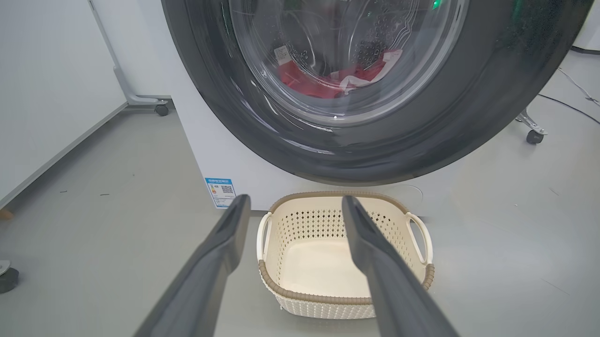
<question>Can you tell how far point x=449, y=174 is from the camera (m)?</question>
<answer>0.475</answer>
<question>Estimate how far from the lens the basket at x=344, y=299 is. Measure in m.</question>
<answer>0.314</answer>
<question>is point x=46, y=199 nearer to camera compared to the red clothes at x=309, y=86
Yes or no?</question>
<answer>no</answer>
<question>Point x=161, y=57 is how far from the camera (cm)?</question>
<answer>35.9</answer>
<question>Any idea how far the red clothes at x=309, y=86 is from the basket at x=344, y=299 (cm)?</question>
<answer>35.8</answer>
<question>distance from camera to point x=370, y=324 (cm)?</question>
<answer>41.7</answer>
